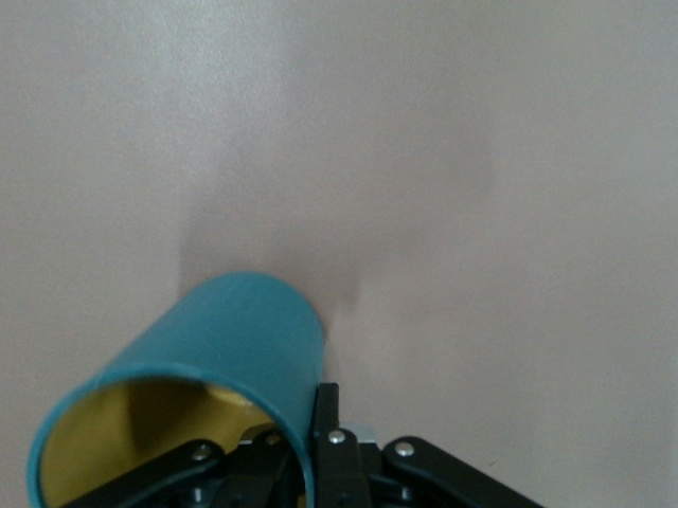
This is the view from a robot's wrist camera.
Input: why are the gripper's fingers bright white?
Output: they aren't white, the gripper's fingers are black.
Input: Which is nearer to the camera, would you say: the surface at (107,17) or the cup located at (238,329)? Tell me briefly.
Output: The cup located at (238,329) sits closer.
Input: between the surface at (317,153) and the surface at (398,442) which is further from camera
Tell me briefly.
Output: It would be the surface at (317,153).
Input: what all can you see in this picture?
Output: there's a blue cup with a yellow inside, black gripper fingers with screws, and a plain pale surface.
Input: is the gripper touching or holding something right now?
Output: yes, one of its fingers is inside a hollow round object and another is against the outside.
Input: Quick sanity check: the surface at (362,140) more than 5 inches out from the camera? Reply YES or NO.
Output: YES
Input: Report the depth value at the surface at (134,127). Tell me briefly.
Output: Depth: 7.5 inches.
